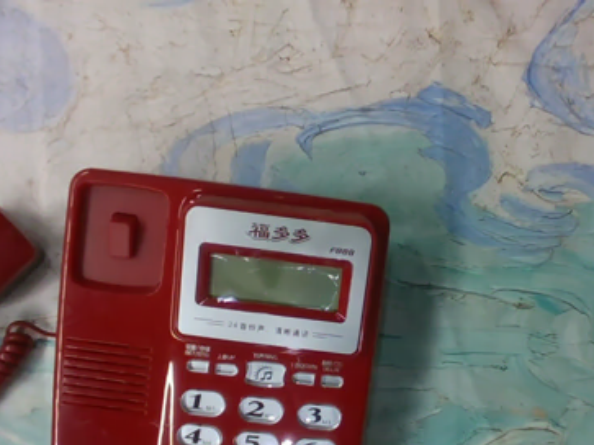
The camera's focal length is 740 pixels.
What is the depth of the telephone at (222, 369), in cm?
37.4
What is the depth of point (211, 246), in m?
0.35
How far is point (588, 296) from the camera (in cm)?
41.8
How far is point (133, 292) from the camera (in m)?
0.37
